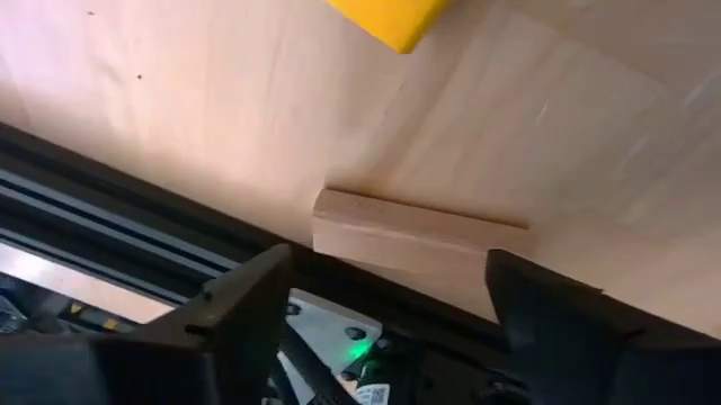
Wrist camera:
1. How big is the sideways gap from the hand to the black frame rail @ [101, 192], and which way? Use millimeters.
left: 123 millimeters
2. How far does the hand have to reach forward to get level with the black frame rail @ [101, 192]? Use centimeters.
about 5.2 centimeters
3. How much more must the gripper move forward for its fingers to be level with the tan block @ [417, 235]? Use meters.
about 0.024 meters
